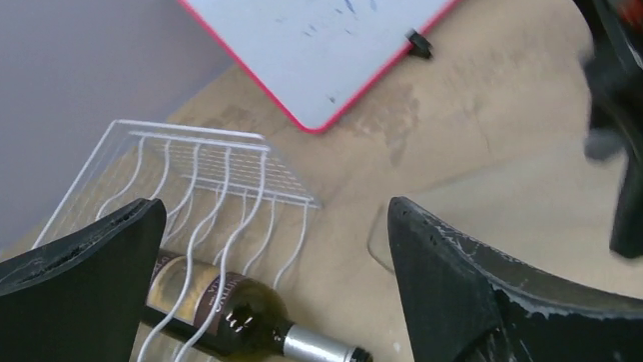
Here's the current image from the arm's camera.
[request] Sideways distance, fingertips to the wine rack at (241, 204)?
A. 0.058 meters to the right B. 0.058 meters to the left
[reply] B.
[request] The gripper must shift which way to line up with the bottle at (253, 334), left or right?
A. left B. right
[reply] A.
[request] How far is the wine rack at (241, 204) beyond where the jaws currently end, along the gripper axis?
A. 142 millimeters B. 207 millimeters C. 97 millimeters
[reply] B.
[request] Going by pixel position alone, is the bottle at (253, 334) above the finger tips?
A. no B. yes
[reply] A.
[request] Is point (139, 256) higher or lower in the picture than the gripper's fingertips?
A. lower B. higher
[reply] A.
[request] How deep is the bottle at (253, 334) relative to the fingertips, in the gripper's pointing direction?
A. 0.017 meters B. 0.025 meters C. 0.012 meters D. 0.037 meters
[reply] D.
